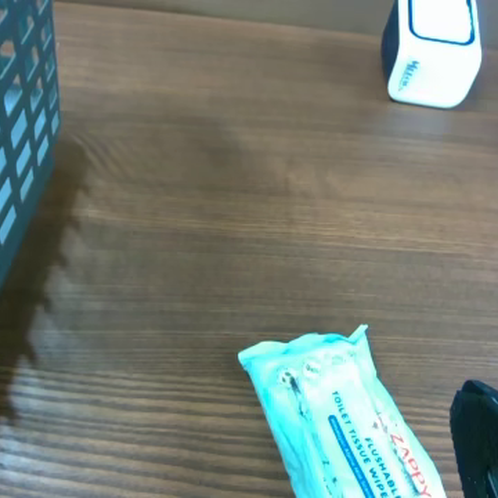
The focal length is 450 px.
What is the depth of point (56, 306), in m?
0.301
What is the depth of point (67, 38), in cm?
51.7
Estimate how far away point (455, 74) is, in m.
0.473
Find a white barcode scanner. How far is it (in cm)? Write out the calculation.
Pixel: (432, 53)
Edge pixels: (382, 53), (480, 53)
Size in the image = 480 - 382 = 98 px
True size ≈ 10.1 cm
Distance = focal length * true size / size in the image = 450 * 10.1 / 98 = 46.4 cm
